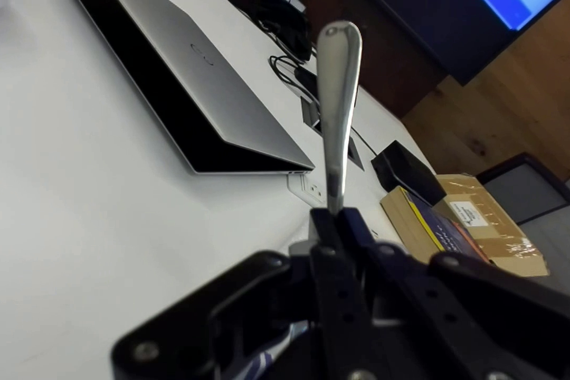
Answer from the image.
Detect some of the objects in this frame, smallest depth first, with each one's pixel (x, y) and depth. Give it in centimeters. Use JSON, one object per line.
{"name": "silver laptop", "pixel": [219, 125], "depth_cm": 34.4}
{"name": "brown cardboard box", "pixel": [424, 232], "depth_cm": 62.0}
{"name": "black box", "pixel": [395, 166], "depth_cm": 81.5}
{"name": "brown cardboard box", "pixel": [466, 202], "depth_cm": 90.6}
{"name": "black cable", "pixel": [273, 60], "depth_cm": 93.4}
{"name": "black monitor", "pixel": [463, 36], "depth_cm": 160.7}

